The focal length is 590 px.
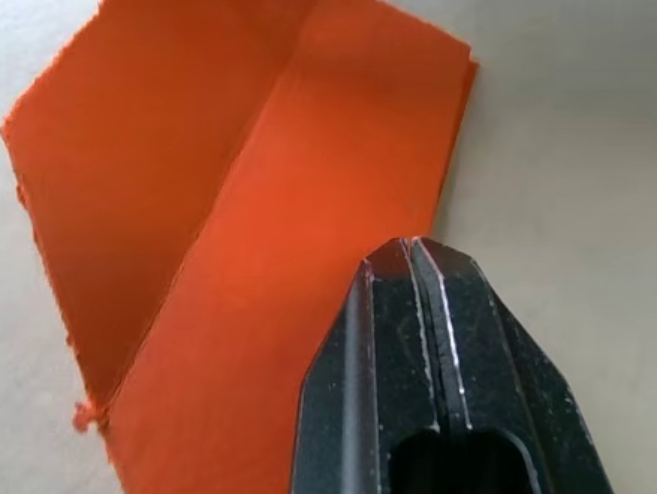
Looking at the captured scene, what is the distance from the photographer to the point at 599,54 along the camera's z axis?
0.137 metres

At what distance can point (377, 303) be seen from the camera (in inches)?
2.74

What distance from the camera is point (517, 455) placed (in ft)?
0.185

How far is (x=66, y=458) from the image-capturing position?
8.7cm

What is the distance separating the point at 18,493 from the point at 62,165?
4.9 cm

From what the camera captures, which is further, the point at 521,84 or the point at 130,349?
the point at 521,84

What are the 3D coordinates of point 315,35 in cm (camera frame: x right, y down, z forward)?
(-0.3, -4.7, 12.8)

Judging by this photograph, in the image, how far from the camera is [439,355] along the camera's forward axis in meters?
0.064

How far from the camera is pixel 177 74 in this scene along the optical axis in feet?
0.366

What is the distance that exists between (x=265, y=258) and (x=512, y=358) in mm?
49

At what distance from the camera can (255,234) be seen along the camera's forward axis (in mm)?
103

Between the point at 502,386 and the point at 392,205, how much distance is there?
0.183 feet

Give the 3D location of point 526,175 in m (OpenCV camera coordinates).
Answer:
(0.041, -0.015, 0.119)

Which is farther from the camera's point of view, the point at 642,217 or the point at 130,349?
the point at 642,217

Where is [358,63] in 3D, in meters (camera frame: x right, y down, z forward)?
(0.007, -0.040, 0.127)

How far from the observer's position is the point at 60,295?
92mm

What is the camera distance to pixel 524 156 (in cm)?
12.2

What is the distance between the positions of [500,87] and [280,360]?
0.081m

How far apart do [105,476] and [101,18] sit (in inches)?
3.06

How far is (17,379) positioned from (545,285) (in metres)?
0.090

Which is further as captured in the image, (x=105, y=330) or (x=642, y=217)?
(x=642, y=217)
